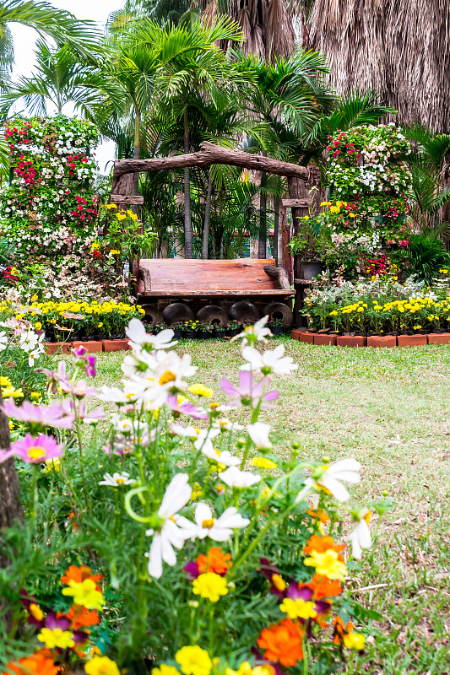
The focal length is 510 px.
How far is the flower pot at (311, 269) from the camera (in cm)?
739.1
